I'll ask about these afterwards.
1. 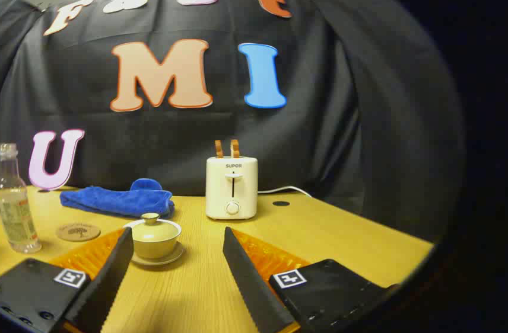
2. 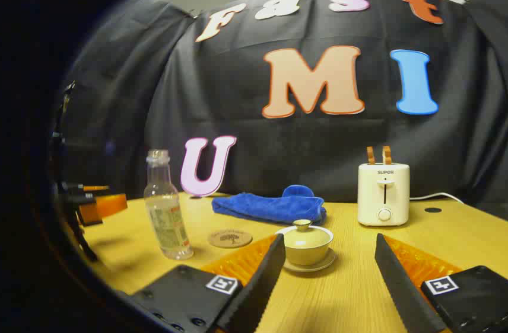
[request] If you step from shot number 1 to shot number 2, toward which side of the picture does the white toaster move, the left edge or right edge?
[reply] right edge
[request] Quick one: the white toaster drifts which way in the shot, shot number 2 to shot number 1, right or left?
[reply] left
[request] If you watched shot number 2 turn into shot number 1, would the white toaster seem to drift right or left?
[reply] left
